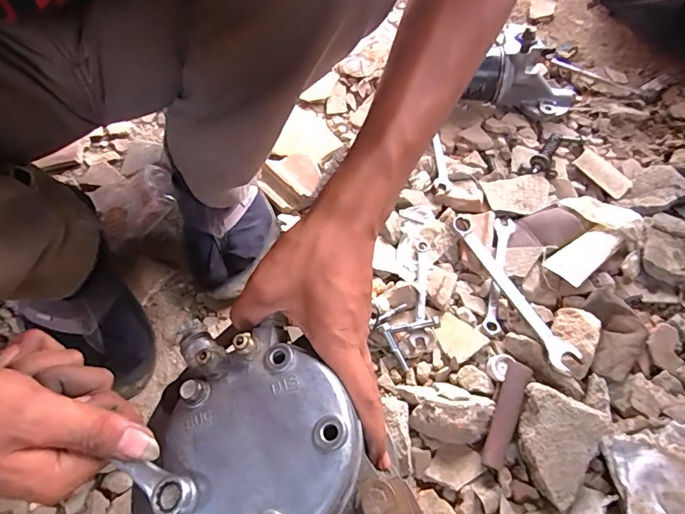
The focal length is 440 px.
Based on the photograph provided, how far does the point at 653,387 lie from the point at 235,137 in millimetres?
479

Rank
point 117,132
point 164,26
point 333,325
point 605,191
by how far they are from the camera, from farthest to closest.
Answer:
1. point 117,132
2. point 605,191
3. point 164,26
4. point 333,325

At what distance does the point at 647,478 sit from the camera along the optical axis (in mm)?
403

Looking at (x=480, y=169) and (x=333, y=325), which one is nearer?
(x=333, y=325)

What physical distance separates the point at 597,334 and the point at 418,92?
13.39 inches

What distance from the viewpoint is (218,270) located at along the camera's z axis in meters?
0.48

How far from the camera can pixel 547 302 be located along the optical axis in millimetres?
503

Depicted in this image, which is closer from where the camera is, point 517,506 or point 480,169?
point 517,506

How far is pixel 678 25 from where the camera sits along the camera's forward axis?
66.4 centimetres

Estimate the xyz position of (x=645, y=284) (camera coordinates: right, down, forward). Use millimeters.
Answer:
(352, 32, 502)

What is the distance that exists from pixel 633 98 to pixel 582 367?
18.45 inches

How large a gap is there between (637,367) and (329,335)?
383 mm

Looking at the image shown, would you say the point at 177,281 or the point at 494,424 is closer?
the point at 494,424

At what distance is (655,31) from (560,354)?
2.004 ft

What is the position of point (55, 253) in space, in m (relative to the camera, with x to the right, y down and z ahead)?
(-0.241, -0.004, 0.374)

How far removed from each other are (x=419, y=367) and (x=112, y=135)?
52.5cm

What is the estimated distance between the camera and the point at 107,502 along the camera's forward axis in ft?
1.34

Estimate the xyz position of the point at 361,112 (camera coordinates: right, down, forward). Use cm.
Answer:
(2.9, -22.1, 65.7)

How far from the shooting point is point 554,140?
61.4 cm

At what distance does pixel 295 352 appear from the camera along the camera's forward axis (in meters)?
0.27

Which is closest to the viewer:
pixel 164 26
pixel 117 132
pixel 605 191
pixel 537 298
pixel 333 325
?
pixel 333 325

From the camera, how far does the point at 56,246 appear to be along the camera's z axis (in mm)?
375

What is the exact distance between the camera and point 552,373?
443mm
